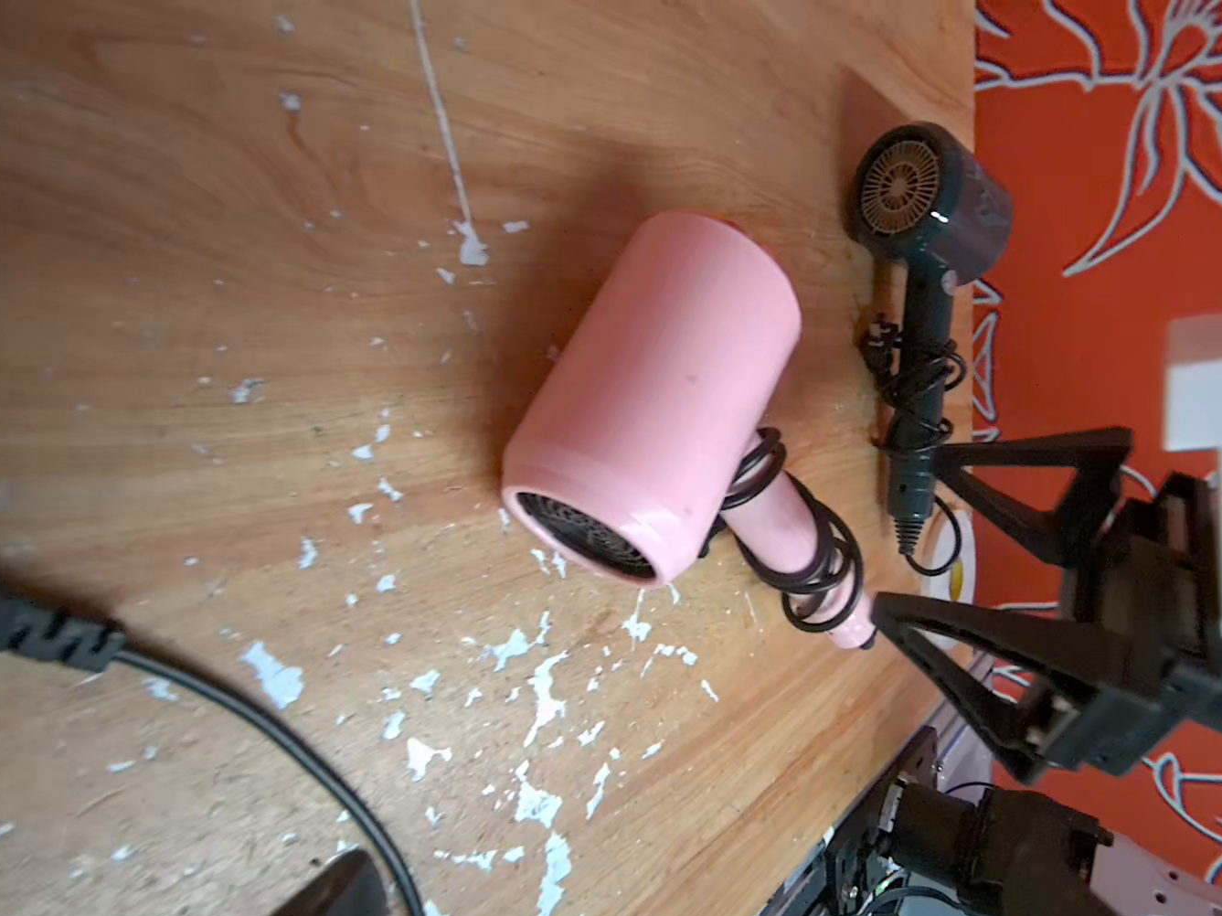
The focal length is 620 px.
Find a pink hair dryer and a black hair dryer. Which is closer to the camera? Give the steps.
Pink hair dryer: pixel (641, 459), depth: about 19.3 cm
Black hair dryer: pixel (928, 203), depth: about 35.5 cm
Compare the depths: 19.3 < 35.5
Closer to the camera: pink hair dryer
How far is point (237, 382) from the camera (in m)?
0.155
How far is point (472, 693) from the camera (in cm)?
21.5
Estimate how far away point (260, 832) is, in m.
0.166
